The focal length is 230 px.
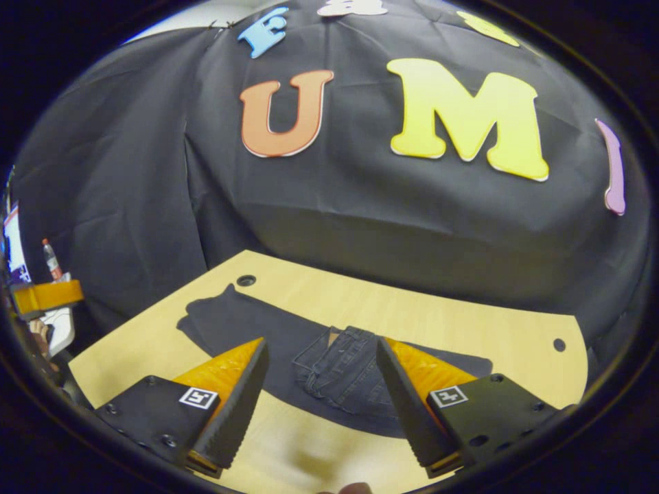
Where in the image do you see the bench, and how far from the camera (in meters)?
(466, 322), 0.405 meters

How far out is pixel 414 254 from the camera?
504 mm

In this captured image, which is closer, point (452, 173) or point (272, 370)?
point (272, 370)

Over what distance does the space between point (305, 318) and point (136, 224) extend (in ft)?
2.45

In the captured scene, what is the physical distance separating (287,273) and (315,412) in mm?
436

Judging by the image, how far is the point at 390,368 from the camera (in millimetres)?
108

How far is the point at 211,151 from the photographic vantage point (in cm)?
58.2

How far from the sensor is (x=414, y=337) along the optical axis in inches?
15.11

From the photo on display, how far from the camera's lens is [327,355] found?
311mm

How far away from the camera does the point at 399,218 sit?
0.48 metres

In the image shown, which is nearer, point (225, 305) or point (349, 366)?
point (349, 366)

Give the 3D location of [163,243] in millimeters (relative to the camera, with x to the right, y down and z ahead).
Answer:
(-611, -19, 644)

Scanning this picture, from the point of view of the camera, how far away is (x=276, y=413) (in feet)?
0.73

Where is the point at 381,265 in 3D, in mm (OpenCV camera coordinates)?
(136, 55, 561)

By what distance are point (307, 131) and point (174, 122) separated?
1.628ft

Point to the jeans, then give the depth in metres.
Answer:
(266, 328), 0.377 metres

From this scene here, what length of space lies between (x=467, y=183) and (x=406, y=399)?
18.16 inches

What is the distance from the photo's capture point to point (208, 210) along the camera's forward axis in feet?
2.40

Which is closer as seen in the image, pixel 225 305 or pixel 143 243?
pixel 225 305

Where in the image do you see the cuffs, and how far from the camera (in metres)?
(205, 312), 0.407 metres
